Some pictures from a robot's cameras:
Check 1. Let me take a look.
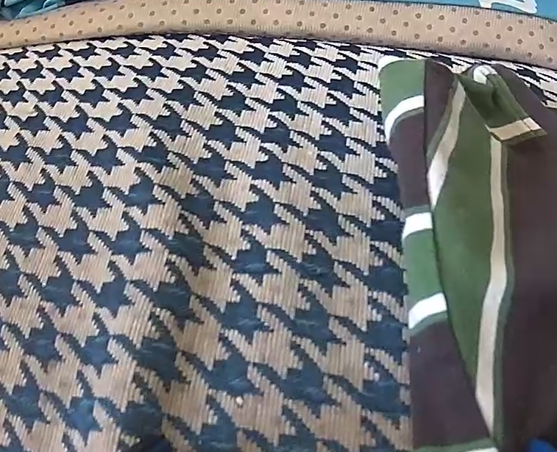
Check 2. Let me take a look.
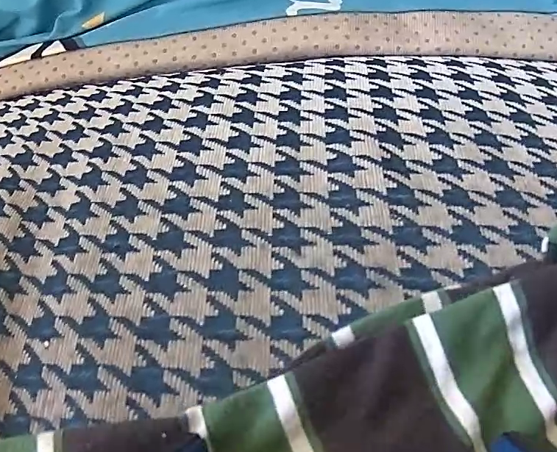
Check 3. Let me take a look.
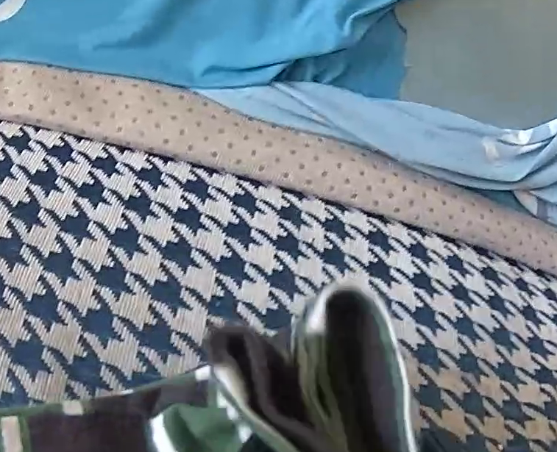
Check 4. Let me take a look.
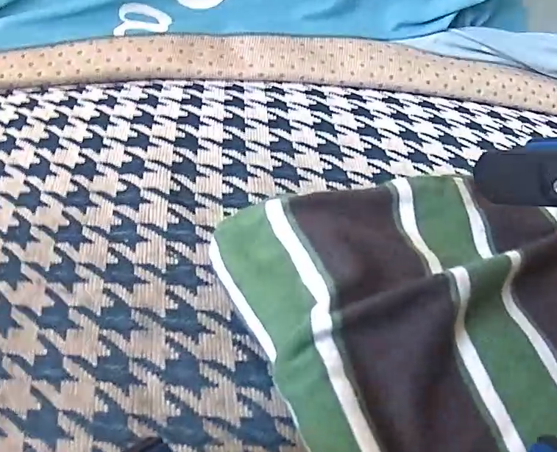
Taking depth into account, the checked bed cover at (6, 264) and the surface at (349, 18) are 26.9cm apart.
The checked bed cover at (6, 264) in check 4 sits 20.6cm from the camera.
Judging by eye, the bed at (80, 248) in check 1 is 20.4cm from the camera.
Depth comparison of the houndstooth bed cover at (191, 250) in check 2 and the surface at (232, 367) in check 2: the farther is the houndstooth bed cover at (191, 250) in check 2.
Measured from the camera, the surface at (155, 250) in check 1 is 19.6cm away.
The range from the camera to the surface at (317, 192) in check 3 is 29.4cm.
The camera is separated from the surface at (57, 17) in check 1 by 30.7cm.
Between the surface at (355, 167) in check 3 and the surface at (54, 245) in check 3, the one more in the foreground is the surface at (54, 245) in check 3.
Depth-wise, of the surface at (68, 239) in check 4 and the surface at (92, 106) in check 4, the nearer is the surface at (68, 239) in check 4.
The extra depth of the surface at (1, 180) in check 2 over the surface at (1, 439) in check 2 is 10.7cm.
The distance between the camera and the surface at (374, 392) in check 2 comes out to 15.1cm.
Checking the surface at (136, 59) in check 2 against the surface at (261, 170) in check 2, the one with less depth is the surface at (261, 170) in check 2.
